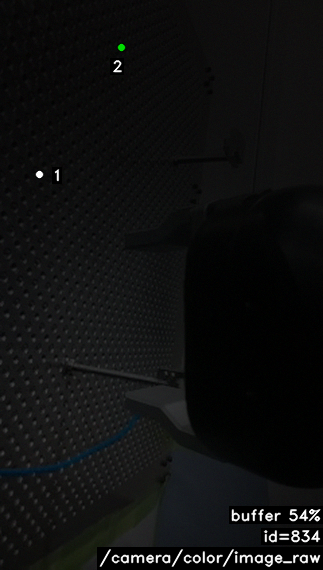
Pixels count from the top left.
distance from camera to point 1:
376 mm
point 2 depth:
498 mm
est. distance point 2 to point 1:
234 mm
